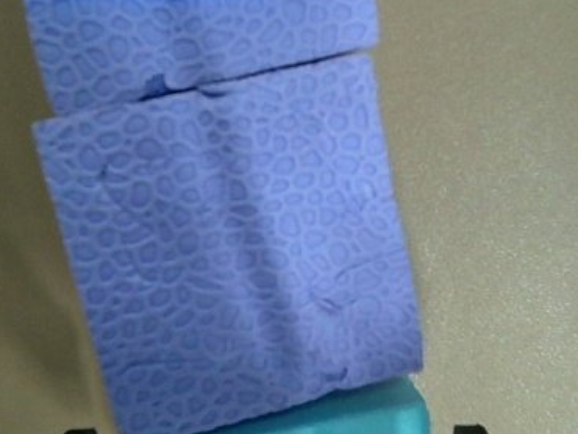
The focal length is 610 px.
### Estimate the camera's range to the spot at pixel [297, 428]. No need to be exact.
117 mm

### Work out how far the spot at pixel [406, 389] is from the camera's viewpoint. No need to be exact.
121 mm

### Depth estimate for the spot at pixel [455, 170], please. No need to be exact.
170 mm

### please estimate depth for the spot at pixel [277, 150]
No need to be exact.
107 mm

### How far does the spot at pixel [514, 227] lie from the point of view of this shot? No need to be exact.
173 mm

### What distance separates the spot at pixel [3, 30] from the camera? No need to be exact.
168 mm

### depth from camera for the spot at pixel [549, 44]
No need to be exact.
163 mm

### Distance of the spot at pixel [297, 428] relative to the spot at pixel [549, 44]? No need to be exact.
122 mm

